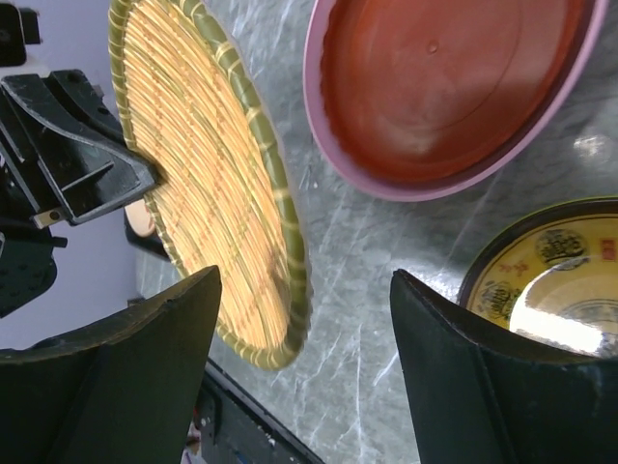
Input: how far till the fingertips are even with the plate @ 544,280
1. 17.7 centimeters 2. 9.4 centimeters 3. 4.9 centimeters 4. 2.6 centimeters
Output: 4
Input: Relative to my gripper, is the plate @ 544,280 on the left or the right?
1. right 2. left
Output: 1
